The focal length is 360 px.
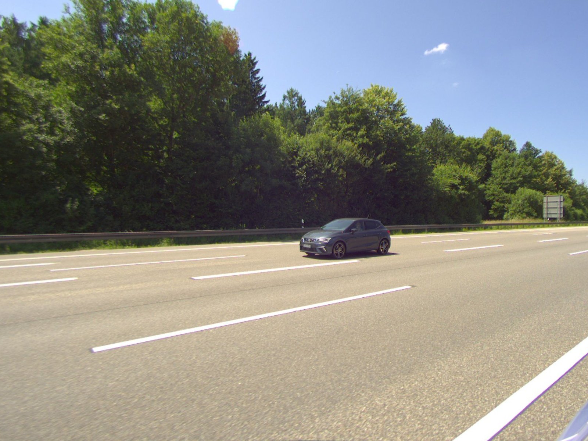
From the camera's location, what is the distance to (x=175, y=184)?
81.6 ft

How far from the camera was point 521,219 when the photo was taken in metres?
55.4

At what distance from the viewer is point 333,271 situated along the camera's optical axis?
9.98 m

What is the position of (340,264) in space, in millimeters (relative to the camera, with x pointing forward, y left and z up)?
(11535, -1468, -1330)

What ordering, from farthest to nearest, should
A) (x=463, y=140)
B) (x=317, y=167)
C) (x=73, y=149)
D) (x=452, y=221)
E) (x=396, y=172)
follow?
1. (x=463, y=140)
2. (x=452, y=221)
3. (x=396, y=172)
4. (x=317, y=167)
5. (x=73, y=149)

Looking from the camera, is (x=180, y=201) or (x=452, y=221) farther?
(x=452, y=221)

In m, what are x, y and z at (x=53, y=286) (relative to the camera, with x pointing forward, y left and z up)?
(8.00, 5.10, -1.35)

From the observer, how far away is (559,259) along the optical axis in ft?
41.9

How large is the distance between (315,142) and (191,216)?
40.7 ft

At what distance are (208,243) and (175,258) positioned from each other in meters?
7.81

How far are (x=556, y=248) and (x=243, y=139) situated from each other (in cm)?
1970

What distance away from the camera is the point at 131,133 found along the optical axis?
2262 cm

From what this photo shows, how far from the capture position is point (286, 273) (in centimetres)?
972

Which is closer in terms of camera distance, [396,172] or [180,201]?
[180,201]

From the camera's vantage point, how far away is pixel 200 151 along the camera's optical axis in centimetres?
2456

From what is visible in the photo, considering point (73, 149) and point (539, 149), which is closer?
point (73, 149)

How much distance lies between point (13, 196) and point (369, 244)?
62.5 ft

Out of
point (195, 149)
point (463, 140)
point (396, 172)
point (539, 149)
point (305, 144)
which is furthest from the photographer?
point (539, 149)

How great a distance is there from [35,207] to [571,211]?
88602 mm

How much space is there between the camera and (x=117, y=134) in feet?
73.0

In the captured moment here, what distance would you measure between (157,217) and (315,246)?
14065 millimetres

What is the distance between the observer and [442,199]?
4409cm

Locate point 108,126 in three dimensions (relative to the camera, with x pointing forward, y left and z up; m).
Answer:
(22.08, 10.97, 5.34)
